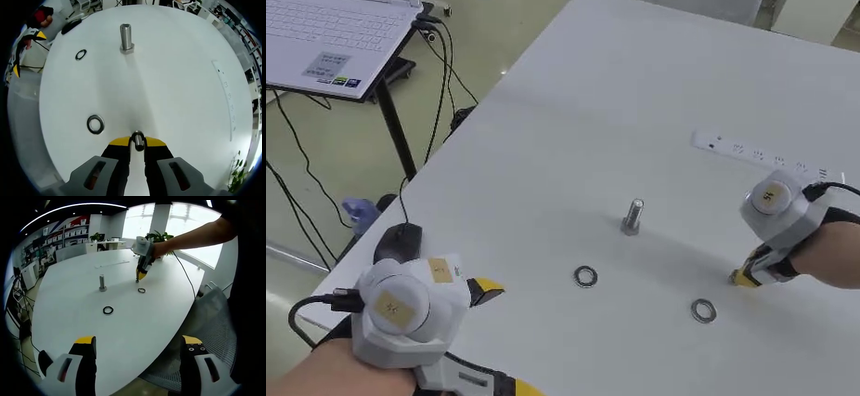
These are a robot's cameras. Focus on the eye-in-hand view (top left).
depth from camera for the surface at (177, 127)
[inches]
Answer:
5.5
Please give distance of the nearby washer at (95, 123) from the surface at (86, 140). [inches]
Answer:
1.6
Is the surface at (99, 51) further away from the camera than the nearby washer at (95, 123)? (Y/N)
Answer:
Y.
